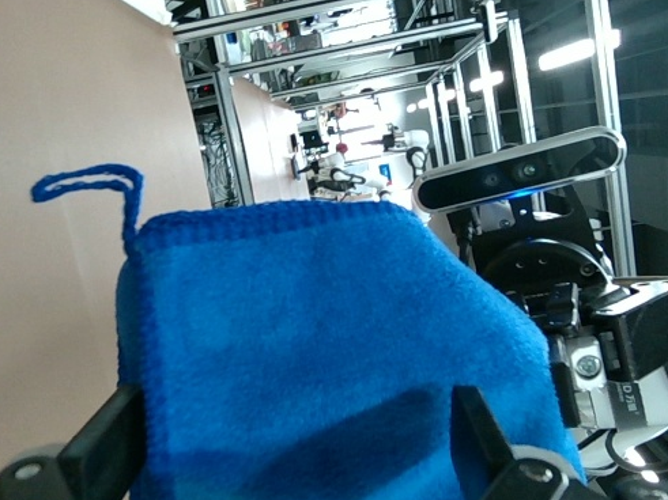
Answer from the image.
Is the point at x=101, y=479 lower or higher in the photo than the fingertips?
The point at x=101, y=479 is lower in the photo.
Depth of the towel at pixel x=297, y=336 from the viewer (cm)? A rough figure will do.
17 cm from the camera.
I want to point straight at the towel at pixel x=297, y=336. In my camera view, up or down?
Needs to go up.
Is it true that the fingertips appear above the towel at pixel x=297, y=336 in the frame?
No.
